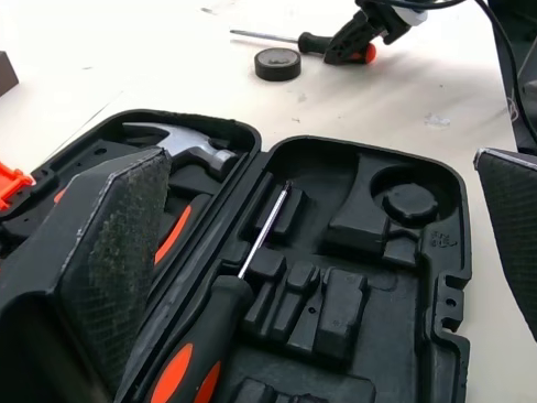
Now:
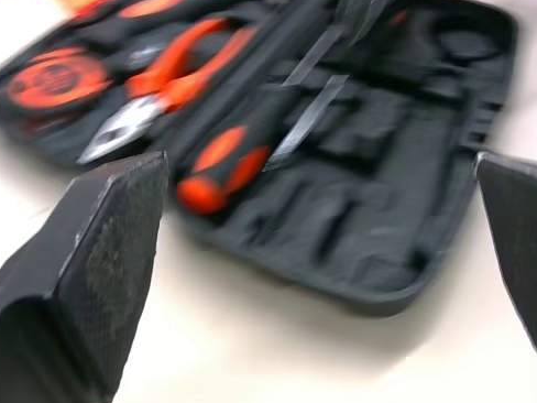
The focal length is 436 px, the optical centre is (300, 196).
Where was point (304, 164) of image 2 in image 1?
[271, 370]
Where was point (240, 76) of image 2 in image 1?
[191, 270]
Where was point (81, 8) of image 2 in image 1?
[8, 196]
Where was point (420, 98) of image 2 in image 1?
[381, 269]
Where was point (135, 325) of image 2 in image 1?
on the gripper
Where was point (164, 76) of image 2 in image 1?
hidden
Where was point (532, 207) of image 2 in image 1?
on the gripper
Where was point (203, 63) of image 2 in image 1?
hidden
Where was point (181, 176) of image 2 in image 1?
out of view
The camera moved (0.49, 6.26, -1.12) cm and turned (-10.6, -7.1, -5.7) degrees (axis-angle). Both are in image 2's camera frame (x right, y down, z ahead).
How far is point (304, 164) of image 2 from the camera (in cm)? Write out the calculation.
Match in image 1: (271, 370)
Lens distortion: small
With the camera's turn undone = (271, 370) rotated by (10.6, 7.1, 5.7) degrees = (313, 281)
Disparity in y = 281 - 164 = 117 px
Pixels from centre = 281 - 196 = 85 px
Depth = (focal length × move down - pixels from centre × move ahead) / disparity = (436 × 6.26 - 85 × (-1.12)) / 117 = (2729.36 - (-95.2)) / 117 = 2824.56 / 117 = 24.1 cm
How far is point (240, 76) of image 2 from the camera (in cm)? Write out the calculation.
Match in image 1: (191, 270)
Lens distortion: small
With the camera's turn undone = (191, 270) rotated by (10.6, 7.1, 5.7) degrees = (245, 180)
Disparity in y = 180 - 76 = 104 px
Pixels from centre = 180 - 196 = -16 px
Depth = (focal length × move down - pixels from centre × move ahead) / disparity = (436 × 6.26 - (-16) × (-1.12)) / 104 = (2729.36 - 17.92) / 104 = 2711.44 / 104 = 26.1 cm
